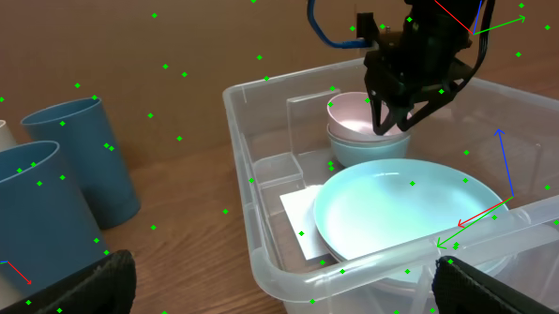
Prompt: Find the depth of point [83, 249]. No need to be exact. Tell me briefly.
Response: Somewhere near 281 mm.

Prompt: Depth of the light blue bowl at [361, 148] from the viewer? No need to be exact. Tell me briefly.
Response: Depth: 376 mm.

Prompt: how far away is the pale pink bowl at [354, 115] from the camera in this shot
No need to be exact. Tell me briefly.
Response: It's roughly 453 mm from the lens.

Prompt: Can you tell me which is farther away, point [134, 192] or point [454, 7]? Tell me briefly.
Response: Point [134, 192] is more distant.

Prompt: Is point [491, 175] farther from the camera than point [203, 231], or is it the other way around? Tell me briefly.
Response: Point [203, 231] is further.

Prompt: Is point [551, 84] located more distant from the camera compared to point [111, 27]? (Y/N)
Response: Y

